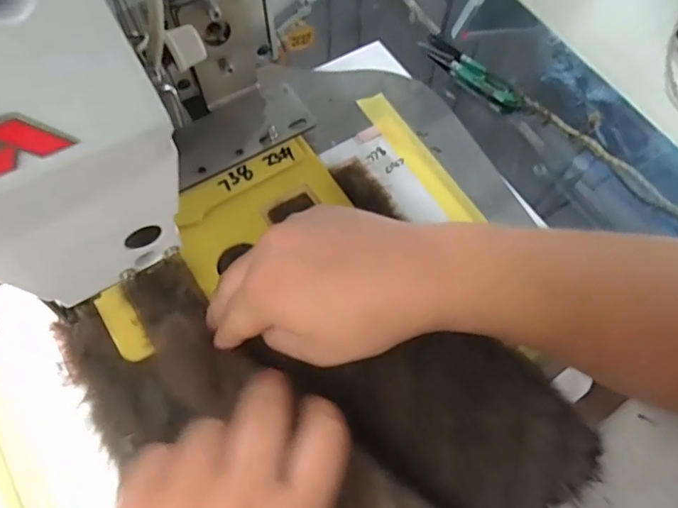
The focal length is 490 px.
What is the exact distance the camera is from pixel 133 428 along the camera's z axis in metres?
0.301

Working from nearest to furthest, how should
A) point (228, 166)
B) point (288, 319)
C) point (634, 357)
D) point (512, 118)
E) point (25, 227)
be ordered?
point (25, 227) → point (288, 319) → point (634, 357) → point (228, 166) → point (512, 118)

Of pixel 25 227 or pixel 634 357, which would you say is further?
pixel 634 357

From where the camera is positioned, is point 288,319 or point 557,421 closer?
point 288,319

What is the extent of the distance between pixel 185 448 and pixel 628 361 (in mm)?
256

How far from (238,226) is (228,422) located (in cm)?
15.9

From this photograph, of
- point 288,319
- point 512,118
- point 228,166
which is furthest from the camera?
point 512,118

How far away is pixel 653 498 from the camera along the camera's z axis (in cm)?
31.0

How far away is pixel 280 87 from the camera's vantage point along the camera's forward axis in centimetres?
39.5

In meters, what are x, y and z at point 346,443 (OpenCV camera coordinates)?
(0.004, 0.091, 0.235)

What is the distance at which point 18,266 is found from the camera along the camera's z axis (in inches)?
8.43

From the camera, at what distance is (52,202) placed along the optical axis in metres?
0.188

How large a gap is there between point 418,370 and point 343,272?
0.099m

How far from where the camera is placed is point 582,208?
15.02 inches

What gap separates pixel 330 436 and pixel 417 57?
1.135 feet

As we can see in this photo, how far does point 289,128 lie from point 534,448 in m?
0.283

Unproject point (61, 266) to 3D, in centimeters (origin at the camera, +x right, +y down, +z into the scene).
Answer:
(-12.5, 0.6, 23.1)

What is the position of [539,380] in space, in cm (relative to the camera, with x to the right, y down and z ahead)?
(13.1, 8.2, 31.1)

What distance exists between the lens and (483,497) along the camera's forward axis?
0.279m

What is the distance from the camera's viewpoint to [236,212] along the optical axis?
0.359 m

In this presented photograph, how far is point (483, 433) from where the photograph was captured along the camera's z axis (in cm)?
29.4

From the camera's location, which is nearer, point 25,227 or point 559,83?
point 25,227

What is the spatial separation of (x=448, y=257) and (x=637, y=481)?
21.4 cm
